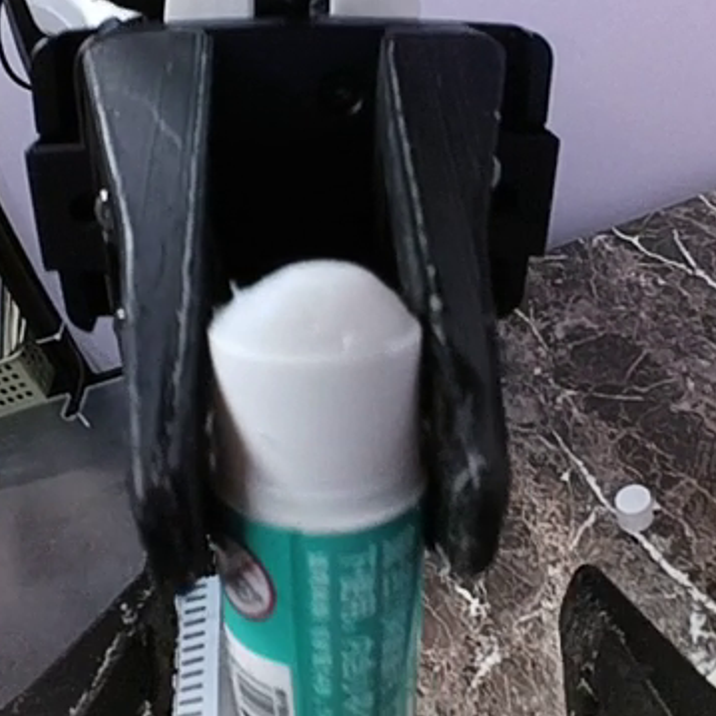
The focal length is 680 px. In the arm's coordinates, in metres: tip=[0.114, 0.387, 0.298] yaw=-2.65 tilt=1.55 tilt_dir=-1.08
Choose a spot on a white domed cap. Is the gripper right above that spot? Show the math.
White domed cap: pixel (316, 346)
Going straight down, the gripper lands at: (368, 603)
Gap right in the image ≈ 0.010 m (as if seen from straight overhead; perspective puts the point's pixel left of the landing spot)
Gap up in the image ≈ -0.012 m (as if seen from straight overhead; perspective puts the point's pixel above the landing spot)
Image right, in the arm's axes = (cos(yaw), sin(yaw)) = (cos(-2.65), sin(-2.65)) = (-0.882, -0.472)
Image up, in the arm's axes = (-sin(yaw), cos(yaw)) = (0.472, -0.882)
Move = gap right × image right + gap up × image up = 0.010 × (-0.882, -0.472) + (-0.012) × (0.472, -0.882) = (-0.014, 0.006) m
Target = tip + move = (0.114, 0.387) + (-0.014, 0.006) = (0.100, 0.393) m
Distance to move = √((-0.014)² + 0.006²) = 0.015 m
Lined up (within 0.02 m)? 0.015 < 0.02, so yes
